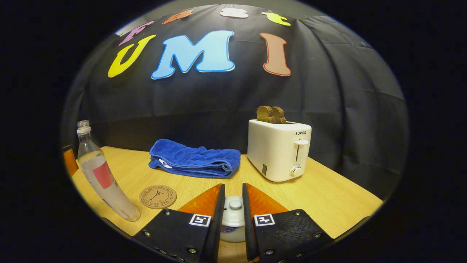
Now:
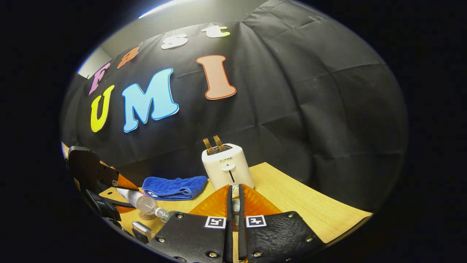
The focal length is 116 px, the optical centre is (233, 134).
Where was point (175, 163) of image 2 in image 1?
[205, 128]
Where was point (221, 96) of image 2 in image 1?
[277, 73]
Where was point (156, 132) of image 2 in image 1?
[194, 85]
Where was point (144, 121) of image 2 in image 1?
[184, 70]
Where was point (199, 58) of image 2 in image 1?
[263, 33]
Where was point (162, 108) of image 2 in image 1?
[213, 63]
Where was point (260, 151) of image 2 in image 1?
hidden
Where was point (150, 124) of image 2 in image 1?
[191, 75]
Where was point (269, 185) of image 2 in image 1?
[314, 172]
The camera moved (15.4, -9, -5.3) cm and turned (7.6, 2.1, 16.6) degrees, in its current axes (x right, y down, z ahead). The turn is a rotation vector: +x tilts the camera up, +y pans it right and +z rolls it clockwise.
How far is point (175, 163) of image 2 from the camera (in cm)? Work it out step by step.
Match in image 1: (205, 128)
Lens distortion: too large to triangulate
Depth ≈ 48.7 cm
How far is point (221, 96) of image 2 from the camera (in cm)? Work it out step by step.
Match in image 1: (277, 73)
Lens distortion: too large to triangulate
Depth ≈ 53.3 cm
